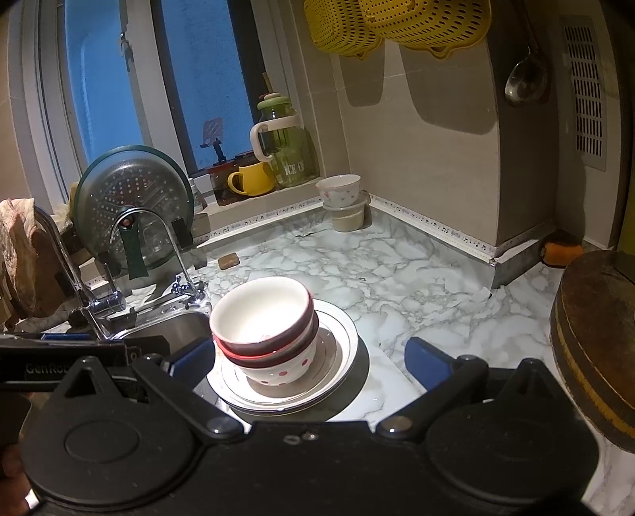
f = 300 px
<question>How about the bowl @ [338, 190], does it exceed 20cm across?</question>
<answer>No</answer>
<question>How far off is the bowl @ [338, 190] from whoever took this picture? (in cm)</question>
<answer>67cm</answer>
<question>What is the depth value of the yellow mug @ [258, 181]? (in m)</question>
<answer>0.73m</answer>
